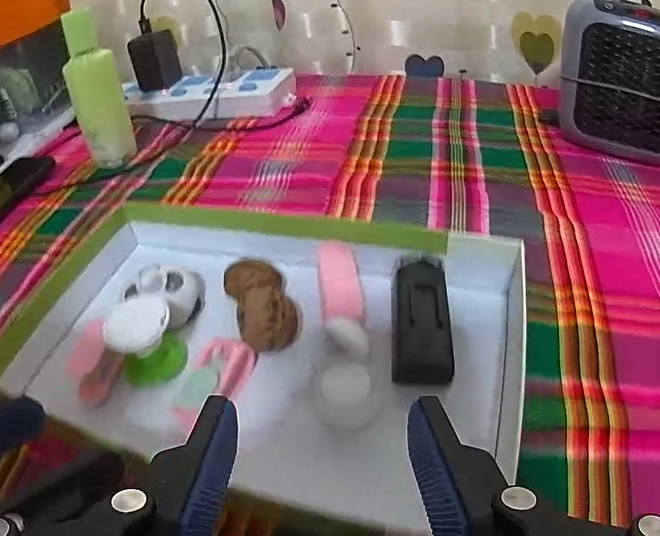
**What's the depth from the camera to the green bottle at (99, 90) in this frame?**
35.7 cm.

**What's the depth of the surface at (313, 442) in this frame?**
18.6 cm.

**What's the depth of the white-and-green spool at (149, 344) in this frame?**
19.4 cm.

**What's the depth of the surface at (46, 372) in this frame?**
22.3 cm.

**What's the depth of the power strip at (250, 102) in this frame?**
43.3 cm.

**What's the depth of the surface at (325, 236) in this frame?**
24.8 cm.

